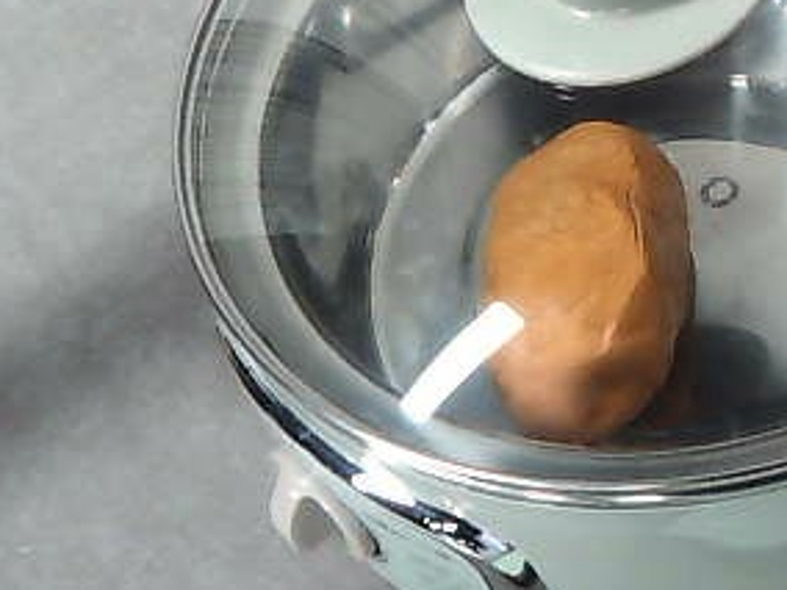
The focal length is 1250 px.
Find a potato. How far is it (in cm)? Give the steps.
Location: (586, 236)
Edges: (486, 283), (691, 283)
Apparent size = 691 - 486 = 205 px
Actual size ~ 5.6 cm
Distance = focal length * actual size / apparent size = 1250 * 5.6 / 205 = 34.1 cm
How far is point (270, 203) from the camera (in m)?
0.347
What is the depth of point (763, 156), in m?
0.404
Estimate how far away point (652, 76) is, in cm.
26.5
